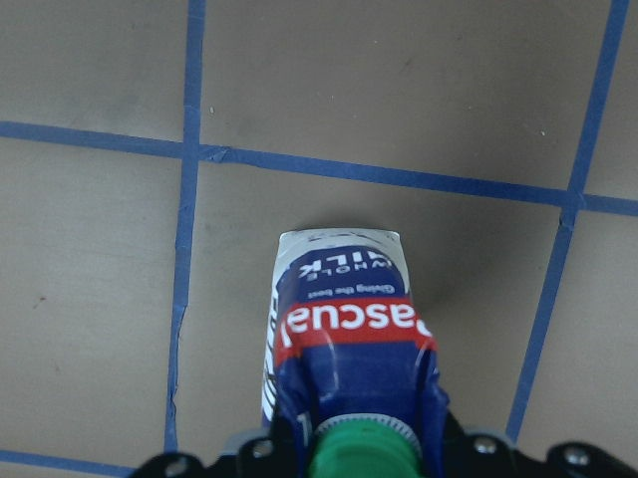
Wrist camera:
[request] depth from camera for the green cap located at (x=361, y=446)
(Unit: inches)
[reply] approx. 4.7 in
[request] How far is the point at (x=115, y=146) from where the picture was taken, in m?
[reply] approx. 0.286 m
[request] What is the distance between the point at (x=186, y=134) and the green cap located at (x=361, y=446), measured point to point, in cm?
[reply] approx. 22.2 cm
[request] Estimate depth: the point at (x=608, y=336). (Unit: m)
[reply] approx. 0.309 m
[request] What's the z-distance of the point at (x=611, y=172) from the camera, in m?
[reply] approx. 0.284 m
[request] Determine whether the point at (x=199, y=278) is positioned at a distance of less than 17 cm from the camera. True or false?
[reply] false
